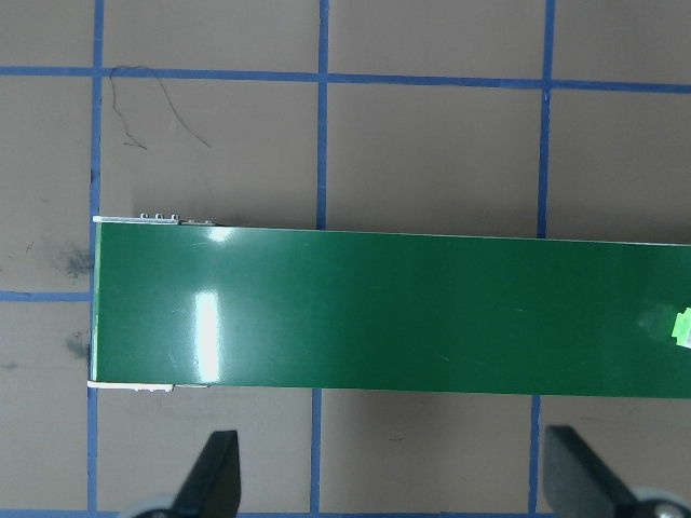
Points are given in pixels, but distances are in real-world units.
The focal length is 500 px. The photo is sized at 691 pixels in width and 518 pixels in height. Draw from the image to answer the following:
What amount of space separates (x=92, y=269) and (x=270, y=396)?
0.770 ft

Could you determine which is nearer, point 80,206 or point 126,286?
point 126,286

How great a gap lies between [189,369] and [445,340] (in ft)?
0.794

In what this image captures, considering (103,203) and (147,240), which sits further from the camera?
(103,203)

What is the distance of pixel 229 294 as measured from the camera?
1.536ft

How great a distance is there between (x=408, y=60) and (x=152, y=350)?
0.395 meters

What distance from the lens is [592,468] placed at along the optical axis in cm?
11.9

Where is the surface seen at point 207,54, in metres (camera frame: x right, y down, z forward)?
(-0.154, -0.216, 0.534)

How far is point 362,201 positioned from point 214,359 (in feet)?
0.728

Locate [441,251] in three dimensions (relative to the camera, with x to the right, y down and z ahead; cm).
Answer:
(8.4, -0.4, 47.1)

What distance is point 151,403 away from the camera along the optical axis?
0.537 m

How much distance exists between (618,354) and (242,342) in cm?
35.7

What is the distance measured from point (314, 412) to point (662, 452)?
1.271ft

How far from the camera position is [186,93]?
53.4cm

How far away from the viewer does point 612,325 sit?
475 mm

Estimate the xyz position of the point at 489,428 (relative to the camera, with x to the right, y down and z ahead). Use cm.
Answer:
(15.1, 18.9, 54.5)

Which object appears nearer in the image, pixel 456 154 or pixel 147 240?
pixel 147 240

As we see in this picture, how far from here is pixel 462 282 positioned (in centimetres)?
47.2

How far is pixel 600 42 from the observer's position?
0.544m

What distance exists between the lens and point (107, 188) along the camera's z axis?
0.533 m

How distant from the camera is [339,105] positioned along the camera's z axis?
1.764 ft
